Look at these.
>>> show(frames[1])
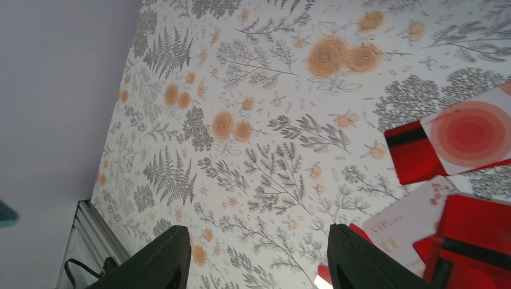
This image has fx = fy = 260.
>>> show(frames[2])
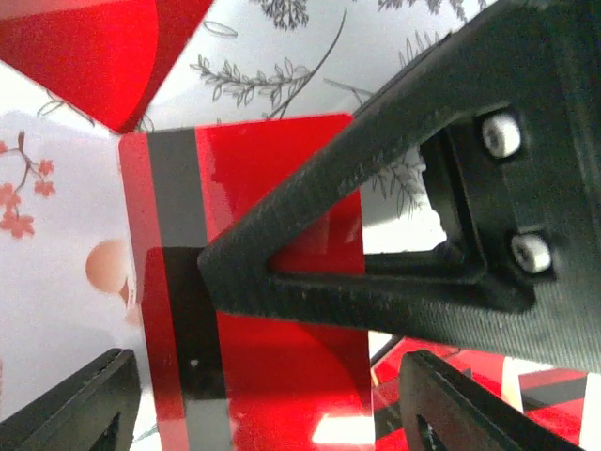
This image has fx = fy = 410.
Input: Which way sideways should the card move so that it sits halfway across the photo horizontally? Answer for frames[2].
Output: right
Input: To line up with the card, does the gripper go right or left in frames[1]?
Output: right
